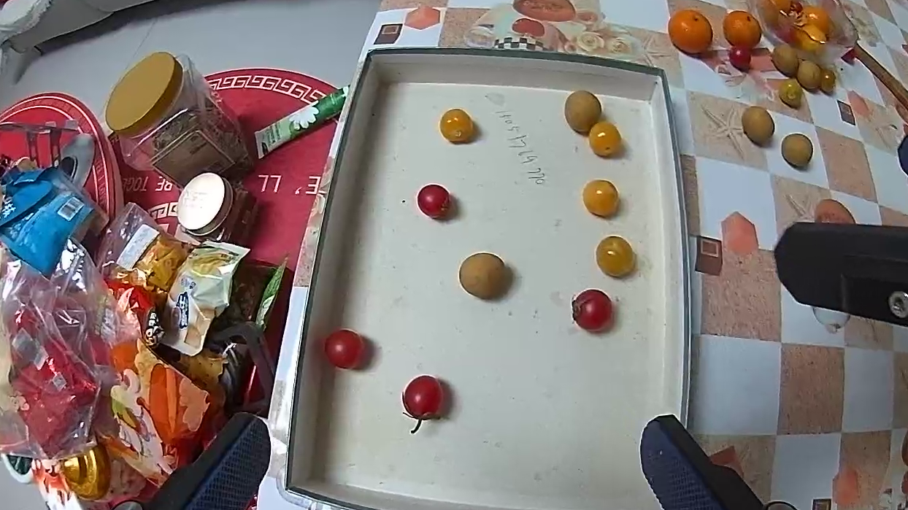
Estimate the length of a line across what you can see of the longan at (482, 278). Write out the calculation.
Actual span ≈ 2.7 cm
Endpoints: (468, 293), (502, 259)
Span in the image = sqrt((502 - 468)^2 + (293 - 259)^2) = 48 px
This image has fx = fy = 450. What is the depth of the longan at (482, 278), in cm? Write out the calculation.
Depth = focal length * actual span / span in the image = 450 * 2.7 / 48 = 25.3 cm
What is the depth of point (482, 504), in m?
0.238
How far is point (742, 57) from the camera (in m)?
0.287
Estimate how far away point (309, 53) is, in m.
1.049
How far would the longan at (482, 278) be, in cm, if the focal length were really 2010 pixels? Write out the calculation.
Depth = focal length * actual span / span in the image = 2010 * 2.7 / 48 = 113.1 cm
